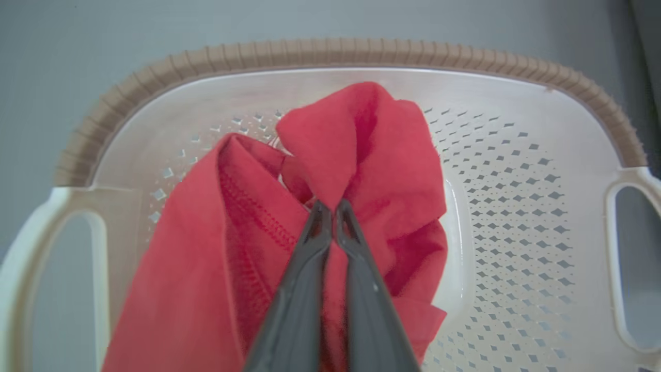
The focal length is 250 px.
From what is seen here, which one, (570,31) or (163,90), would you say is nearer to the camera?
(163,90)

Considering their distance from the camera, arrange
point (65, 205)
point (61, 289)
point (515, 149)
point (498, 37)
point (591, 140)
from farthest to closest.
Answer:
point (498, 37) → point (61, 289) → point (515, 149) → point (591, 140) → point (65, 205)

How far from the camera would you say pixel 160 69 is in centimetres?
12.3

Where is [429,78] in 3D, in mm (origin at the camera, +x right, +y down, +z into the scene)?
(67, -82, 172)

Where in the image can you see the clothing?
[362,155]

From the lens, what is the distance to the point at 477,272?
0.808ft

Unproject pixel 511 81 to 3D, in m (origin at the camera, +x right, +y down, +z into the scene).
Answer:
(0.122, -0.078, 0.166)

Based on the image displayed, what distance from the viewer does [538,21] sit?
31.8 cm

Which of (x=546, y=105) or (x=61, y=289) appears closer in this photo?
(x=546, y=105)

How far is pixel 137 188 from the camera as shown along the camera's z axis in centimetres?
14.3

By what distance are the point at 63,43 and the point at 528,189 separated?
1.557 feet

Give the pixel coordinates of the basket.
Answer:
(331,51)

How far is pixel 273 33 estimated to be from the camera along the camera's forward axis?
0.275 metres

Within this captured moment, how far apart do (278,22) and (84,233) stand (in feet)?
1.000

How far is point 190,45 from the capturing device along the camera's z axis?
0.264 m

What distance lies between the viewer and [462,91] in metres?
0.184

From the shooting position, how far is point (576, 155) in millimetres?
165

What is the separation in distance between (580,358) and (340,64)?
0.796 ft

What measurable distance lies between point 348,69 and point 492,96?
0.111 metres
